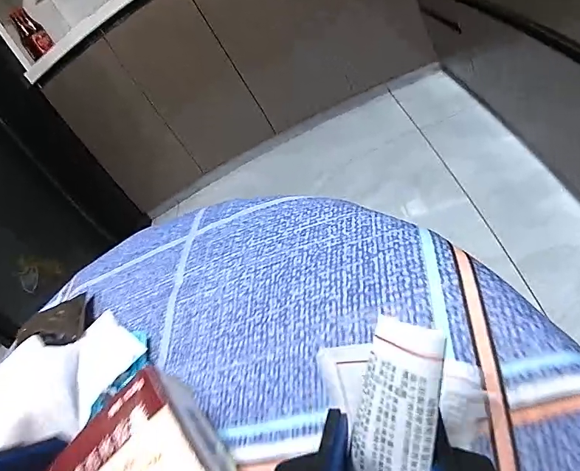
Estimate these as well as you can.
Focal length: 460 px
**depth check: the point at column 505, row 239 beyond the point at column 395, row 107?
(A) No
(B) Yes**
(A) No

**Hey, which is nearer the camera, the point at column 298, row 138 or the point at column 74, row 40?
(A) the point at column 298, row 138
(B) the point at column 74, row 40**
(B) the point at column 74, row 40

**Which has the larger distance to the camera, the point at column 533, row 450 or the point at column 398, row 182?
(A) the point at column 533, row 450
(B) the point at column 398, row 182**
(B) the point at column 398, row 182

